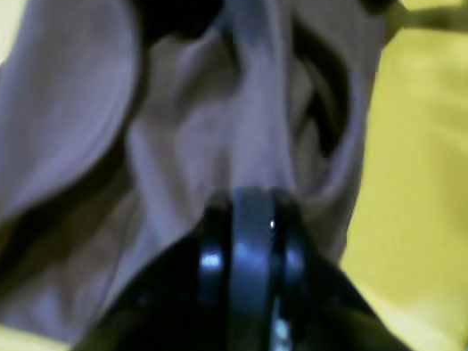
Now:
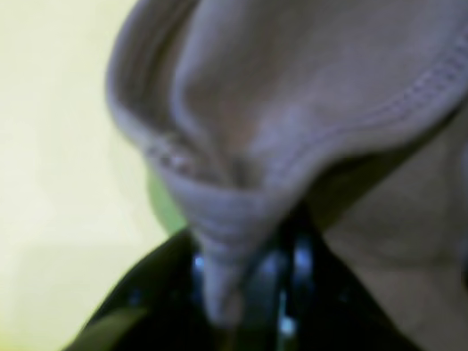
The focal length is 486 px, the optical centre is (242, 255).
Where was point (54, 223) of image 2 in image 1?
out of view
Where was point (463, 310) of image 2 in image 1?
hidden
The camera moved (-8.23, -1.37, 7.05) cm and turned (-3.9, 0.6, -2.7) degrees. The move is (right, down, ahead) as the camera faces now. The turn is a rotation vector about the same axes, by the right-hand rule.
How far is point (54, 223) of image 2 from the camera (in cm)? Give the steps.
Same point in image 1: out of view, so can't triangulate
Depth ≈ 12.0 cm
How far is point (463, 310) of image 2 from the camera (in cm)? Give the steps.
Same point in image 1: hidden, so can't triangulate
Depth ≈ 11.7 cm
